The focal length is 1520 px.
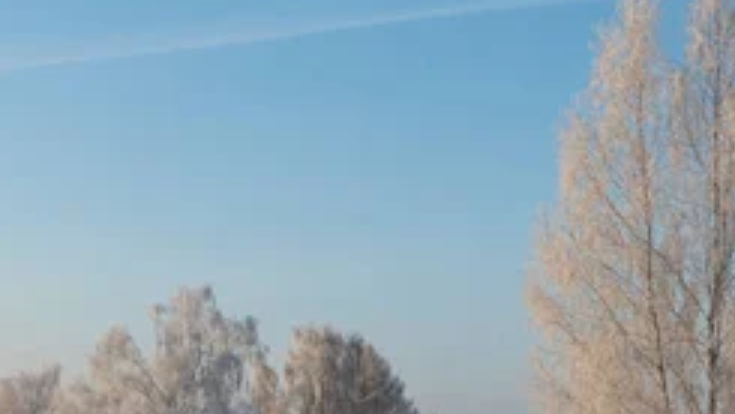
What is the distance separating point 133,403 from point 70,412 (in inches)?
110

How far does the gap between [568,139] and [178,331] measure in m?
42.8

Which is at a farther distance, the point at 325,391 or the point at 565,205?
the point at 325,391

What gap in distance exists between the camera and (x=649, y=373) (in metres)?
25.4

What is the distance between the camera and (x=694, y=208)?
1008 inches

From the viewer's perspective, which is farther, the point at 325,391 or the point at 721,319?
the point at 325,391

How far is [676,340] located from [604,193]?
2779 mm

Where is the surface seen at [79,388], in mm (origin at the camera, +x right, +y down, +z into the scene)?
(-12461, 7881, 66918)

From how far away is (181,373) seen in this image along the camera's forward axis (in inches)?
2612

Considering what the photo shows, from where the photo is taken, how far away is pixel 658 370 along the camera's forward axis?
83.0ft

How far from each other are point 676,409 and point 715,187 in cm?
381

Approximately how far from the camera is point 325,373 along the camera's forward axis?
6818cm

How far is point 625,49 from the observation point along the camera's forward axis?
2611 cm

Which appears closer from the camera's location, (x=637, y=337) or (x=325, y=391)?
(x=637, y=337)

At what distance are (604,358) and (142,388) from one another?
1710 inches

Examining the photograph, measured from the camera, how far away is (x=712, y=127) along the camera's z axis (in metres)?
25.6

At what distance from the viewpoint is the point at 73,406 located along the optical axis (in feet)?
217

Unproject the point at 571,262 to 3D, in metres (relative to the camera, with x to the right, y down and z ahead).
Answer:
(3.48, 0.95, 25.78)

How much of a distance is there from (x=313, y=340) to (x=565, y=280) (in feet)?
143

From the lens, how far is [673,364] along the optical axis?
25404 millimetres

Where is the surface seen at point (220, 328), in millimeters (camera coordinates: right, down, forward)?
(-6448, 5357, 67564)
